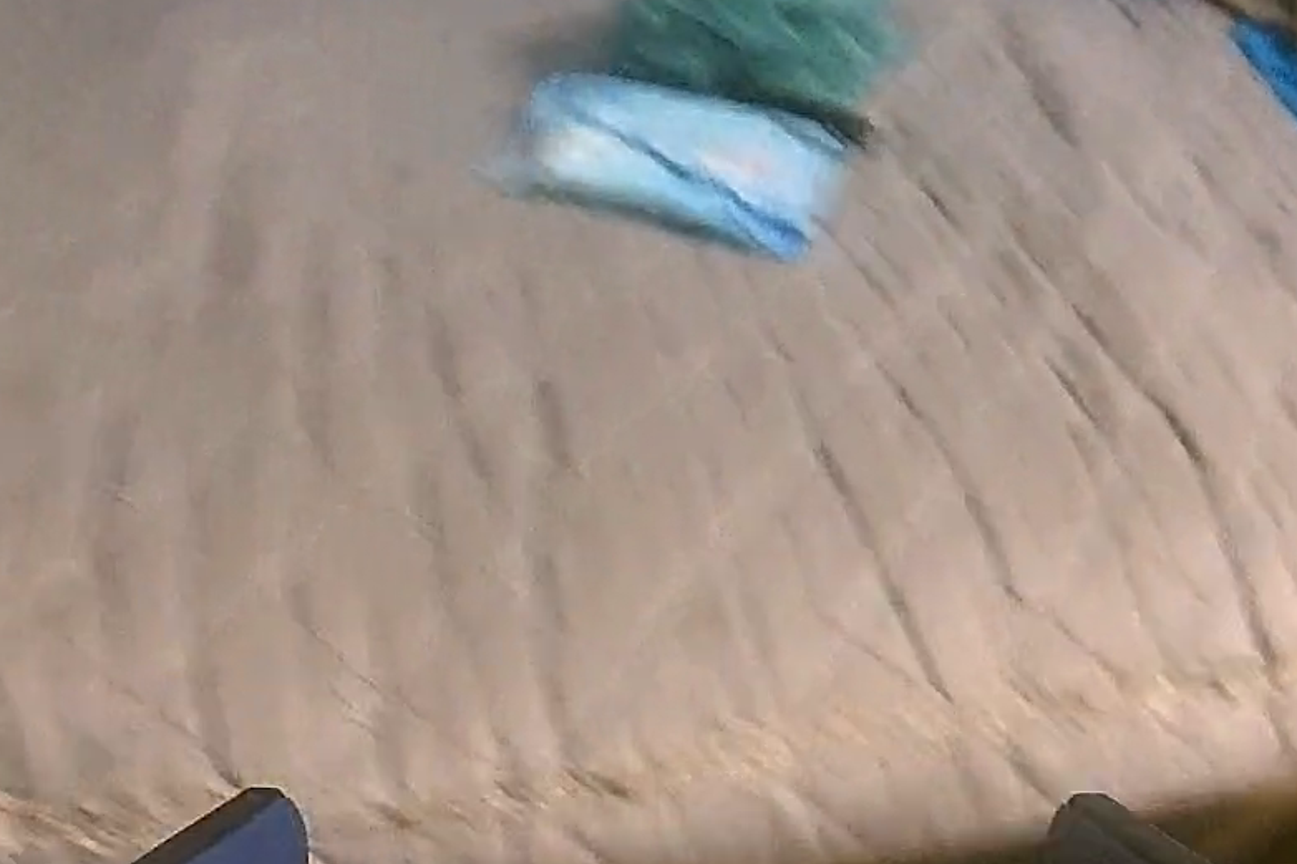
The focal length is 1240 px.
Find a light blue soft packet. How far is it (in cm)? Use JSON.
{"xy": [748, 178], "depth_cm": 44.4}
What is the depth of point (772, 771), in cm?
30.5
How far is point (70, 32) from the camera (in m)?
0.49
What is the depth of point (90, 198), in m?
0.40
